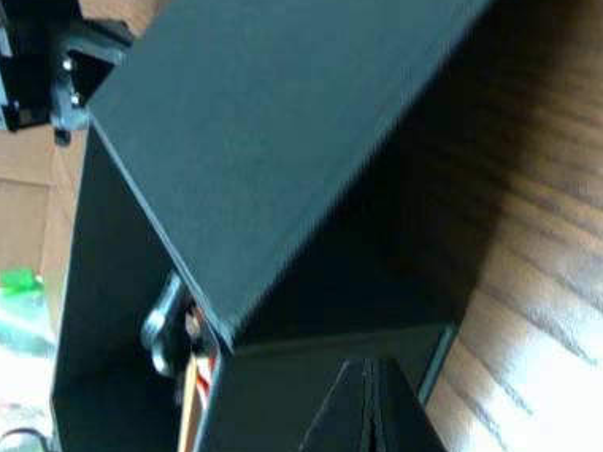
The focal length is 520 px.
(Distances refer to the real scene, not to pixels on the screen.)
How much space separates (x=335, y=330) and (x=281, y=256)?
0.03 metres

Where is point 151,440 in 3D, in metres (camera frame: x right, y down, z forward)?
(-0.089, 0.129, 0.327)

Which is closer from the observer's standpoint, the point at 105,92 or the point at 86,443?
the point at 105,92

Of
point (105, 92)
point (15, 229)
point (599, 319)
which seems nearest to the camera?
point (599, 319)

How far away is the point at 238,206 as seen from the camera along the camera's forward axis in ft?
0.46

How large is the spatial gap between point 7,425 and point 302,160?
1365 mm

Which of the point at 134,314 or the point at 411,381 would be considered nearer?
the point at 411,381

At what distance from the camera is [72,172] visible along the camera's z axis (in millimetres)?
849

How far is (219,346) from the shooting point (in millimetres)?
125

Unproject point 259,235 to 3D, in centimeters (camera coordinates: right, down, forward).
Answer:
(-1.0, 0.2, 12.7)

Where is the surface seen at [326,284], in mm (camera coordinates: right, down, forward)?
(8, 18, 163)

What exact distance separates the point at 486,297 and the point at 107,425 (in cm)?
26.3

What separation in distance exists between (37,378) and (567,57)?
131.9 cm

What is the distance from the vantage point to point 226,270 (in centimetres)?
13.0

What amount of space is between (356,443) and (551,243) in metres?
0.10

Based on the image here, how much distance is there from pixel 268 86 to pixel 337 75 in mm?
29

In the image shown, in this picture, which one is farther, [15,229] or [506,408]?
[15,229]

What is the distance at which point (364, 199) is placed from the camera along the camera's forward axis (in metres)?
0.21

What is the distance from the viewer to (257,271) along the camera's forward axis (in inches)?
4.79

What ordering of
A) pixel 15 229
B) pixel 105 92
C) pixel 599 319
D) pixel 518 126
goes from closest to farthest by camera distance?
1. pixel 599 319
2. pixel 518 126
3. pixel 105 92
4. pixel 15 229

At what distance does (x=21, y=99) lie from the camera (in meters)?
0.33

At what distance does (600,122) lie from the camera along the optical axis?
0.414ft

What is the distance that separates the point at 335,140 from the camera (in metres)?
0.12
